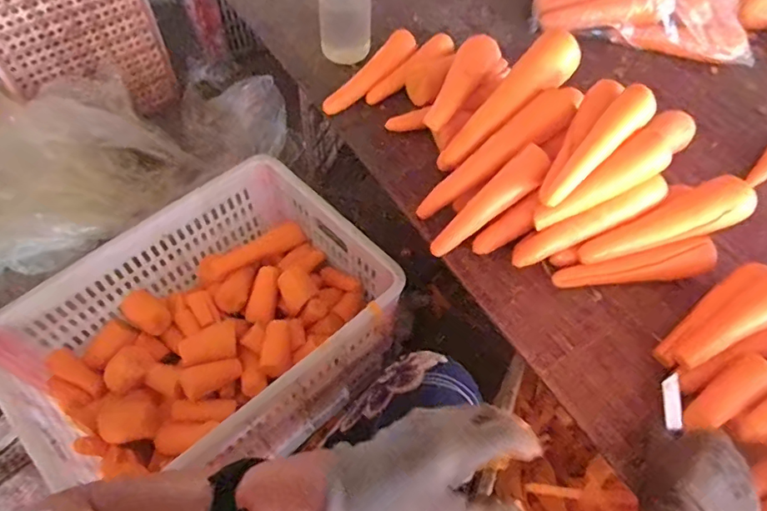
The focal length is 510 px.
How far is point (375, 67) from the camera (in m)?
0.768
